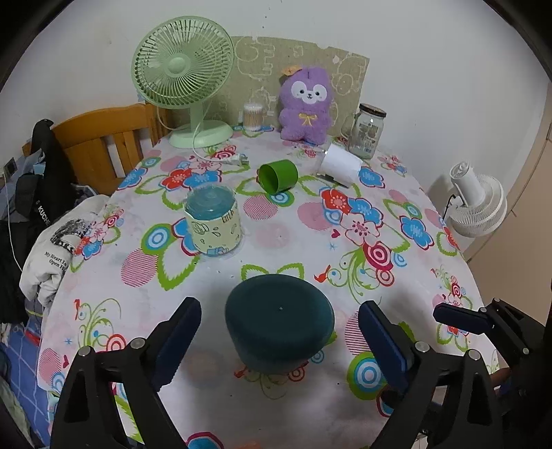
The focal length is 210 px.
distance from camera to point (284, 267)	26.2 centimetres.
camera-to-point (104, 210) distance	29.1 centimetres.
viewer distance to point (200, 347)	18.6 centimetres.
point (384, 216) observed depth	35.4 centimetres.
camera depth of point (162, 222)	28.9 centimetres.
